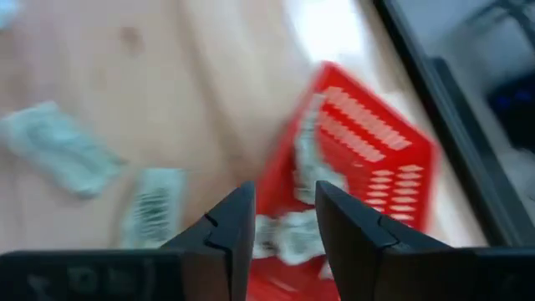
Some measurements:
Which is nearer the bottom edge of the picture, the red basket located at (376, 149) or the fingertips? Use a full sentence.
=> The fingertips are closer to the bottom edge than the red basket located at (376, 149).
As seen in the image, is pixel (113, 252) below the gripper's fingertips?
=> Yes.
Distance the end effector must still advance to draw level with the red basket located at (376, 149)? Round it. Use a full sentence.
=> Along the tool axis, the red basket located at (376, 149) sits beyond the tool tip by 12 centimeters.
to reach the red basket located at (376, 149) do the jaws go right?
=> yes
